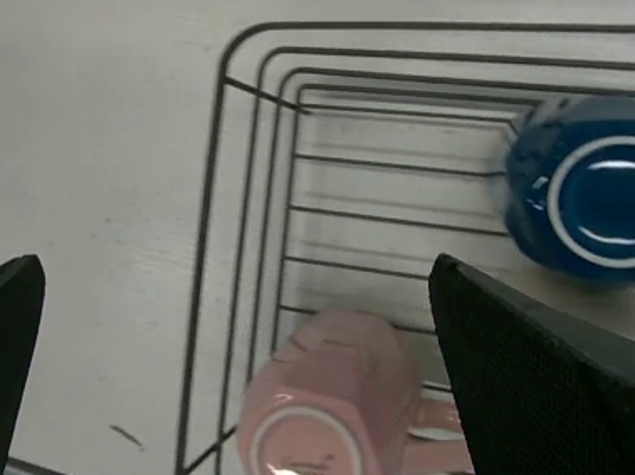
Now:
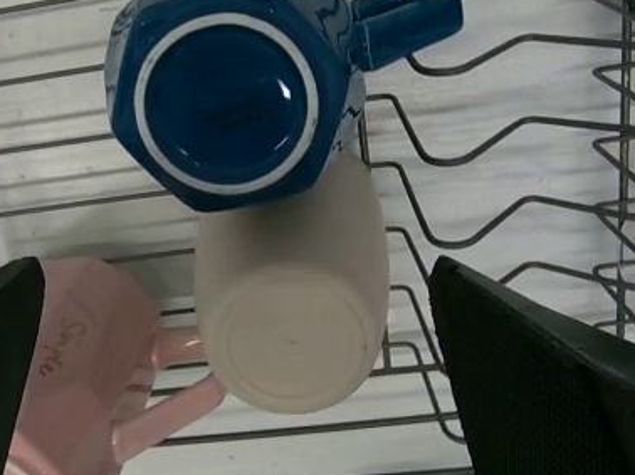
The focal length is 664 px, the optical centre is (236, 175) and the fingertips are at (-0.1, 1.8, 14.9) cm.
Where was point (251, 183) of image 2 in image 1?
[623, 261]
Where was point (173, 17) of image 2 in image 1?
[596, 132]
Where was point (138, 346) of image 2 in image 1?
[412, 400]
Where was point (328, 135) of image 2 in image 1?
out of view
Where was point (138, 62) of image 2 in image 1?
[562, 155]
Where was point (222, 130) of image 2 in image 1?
[613, 217]
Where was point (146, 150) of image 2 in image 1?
[548, 218]
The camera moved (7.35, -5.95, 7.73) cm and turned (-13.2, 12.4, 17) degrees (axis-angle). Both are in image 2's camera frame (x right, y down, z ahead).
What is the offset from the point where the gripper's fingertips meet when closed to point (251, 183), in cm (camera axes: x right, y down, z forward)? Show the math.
Same point in image 1: (623, 261)
Lens distortion: small
With the camera's turn undone = (623, 261) rotated by (13.2, -12.4, -17) degrees = (441, 20)
Parallax in x = 441 − 251 = 190 px
Pixels from centre = 441 − 236 = 205 px
Depth = (focal length × move right − pixels from centre × move ahead) ÷ parallax = (664 × 7.35 − 205 × 7.73) ÷ 190 = (4880.4 − 1584.65) ÷ 190 = 3295.75 ÷ 190 = 17.3 cm
Right of the camera = (x − centre x) × depth ÷ focal length = (251 − 236) × 17.3 ÷ 664 = 0.4 cm
Down from the camera = (y − centre y) × depth ÷ focal length = (183 − 175) × 17.3 ÷ 664 = 0.2 cm
From the fingertips = (right, down, depth) − fingertips = (0.4, 0.2, 17.3) − (-0.1, 1.8, 14.9) = (0.5, -1.6, 2.4) cm
If I closed now, would that point be between the fingertips? no
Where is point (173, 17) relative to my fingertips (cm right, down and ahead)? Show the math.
Same point in image 1: (596, 132)
Lens distortion: small
With the camera's turn undone = (596, 132) rotated by (13.2, -12.4, -17) degrees = (394, -97)
Parallax in x = 394 − 173 = 221 px
Pixels from centre = 394 − 236 = 158 px
Depth = (focal length × move right − pixels from centre × move ahead) ÷ parallax = (664 × 7.35 − 158 × 7.73) ÷ 221 = (4880.4 − 1221.34) ÷ 221 = 3659.06 ÷ 221 = 16.6 cm
Right of the camera = (x − centre x) × depth ÷ focal length = (173 − 236) × 16.6 ÷ 664 = -1.6 cm
Down from the camera = (y − centre y) × depth ÷ focal length = (17 − 175) × 16.6 ÷ 664 = -4.0 cm
From the fingertips = (right, down, depth) − fingertips = (-1.6, -4.0, 16.6) − (-0.1, 1.8, 14.9) = (-1.5, -5.8, 1.7) cm
If I closed now, would that point be between the fingertips? no
